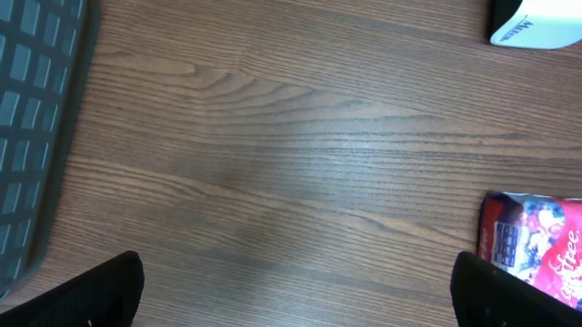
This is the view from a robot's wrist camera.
Q: I need to line up with the red-and-purple packet. How far sideways? Reply in plain English.
A: Close to 216 mm to the right.
Q: How far away does the red-and-purple packet sit from the point where this was shot? Reply in plain English.
A: I'd estimate 264 mm.
Q: Where does the white scanner sit laterally compared with the fingertips? Reply in plain English.
A: About 236 mm to the right, I think.
Q: Is the white scanner still farther away than 100 mm along the line the tool tip is pointing? Return a boolean.
A: true
